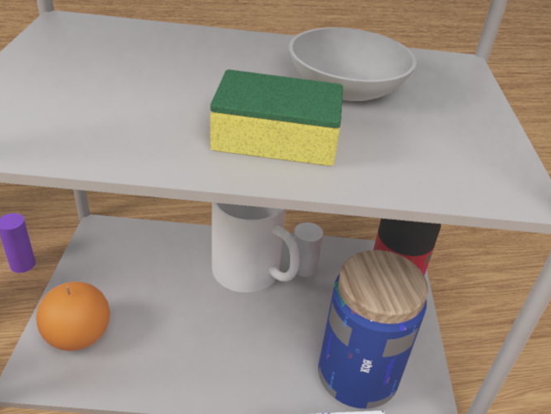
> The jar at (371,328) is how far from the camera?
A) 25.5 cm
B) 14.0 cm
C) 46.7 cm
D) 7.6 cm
C)
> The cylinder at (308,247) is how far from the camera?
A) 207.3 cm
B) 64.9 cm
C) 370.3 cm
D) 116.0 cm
B)
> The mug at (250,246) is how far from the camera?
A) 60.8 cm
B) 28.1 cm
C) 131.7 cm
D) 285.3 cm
A)
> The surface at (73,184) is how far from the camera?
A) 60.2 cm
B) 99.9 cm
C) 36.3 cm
C)
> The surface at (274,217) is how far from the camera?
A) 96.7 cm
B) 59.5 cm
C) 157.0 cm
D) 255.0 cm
B)
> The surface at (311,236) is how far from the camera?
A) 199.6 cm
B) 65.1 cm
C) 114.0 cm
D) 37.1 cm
B)
